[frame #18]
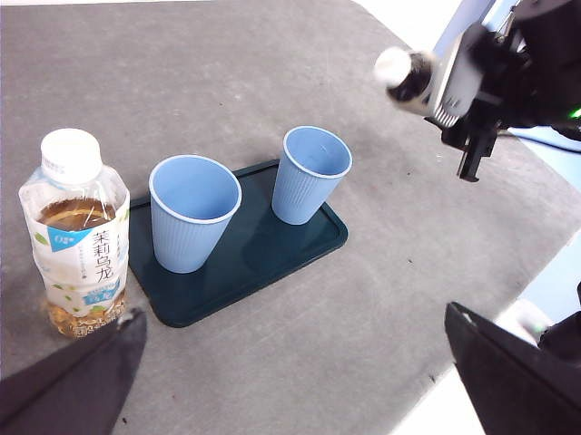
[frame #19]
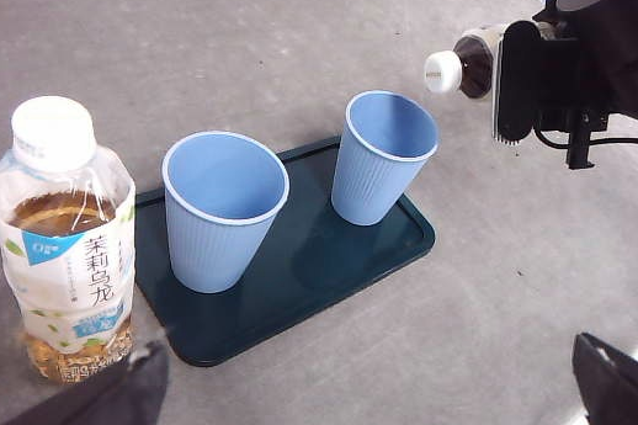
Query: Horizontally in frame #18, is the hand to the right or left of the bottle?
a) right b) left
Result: a)
